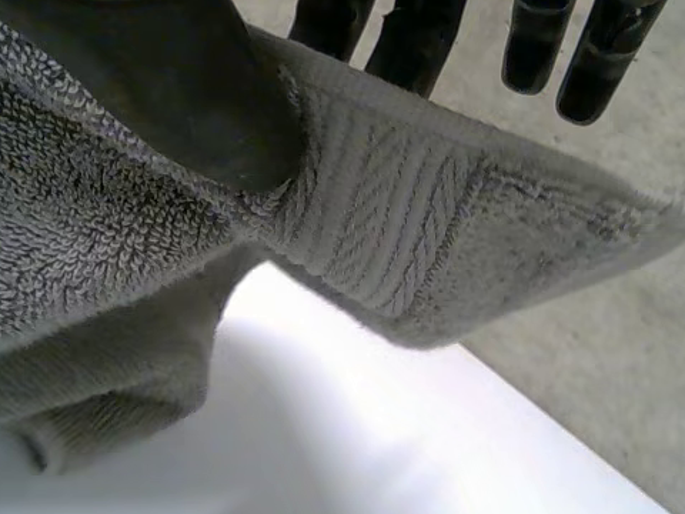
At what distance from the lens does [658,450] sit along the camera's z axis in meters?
0.54

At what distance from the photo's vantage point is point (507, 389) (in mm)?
581

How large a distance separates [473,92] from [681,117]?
0.686 ft

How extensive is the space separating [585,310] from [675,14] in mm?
299

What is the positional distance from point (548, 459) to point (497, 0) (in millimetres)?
473

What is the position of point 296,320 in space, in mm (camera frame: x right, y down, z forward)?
(-39, 54, 485)

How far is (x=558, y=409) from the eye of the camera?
1.917ft

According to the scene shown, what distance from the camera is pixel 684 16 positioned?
512 mm

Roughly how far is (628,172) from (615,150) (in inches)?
0.98

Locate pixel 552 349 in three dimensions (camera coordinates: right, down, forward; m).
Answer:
(0.221, 0.097, 0.584)

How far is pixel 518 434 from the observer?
0.52 metres

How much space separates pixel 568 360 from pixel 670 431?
112 mm

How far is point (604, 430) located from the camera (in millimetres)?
564

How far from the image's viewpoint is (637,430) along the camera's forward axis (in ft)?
1.80

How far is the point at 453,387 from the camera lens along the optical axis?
20.79 inches

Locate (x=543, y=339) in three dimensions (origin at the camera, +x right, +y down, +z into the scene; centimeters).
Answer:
(21.2, 8.7, 58.9)

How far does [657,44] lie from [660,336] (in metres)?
0.28

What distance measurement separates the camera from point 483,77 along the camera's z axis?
0.61m
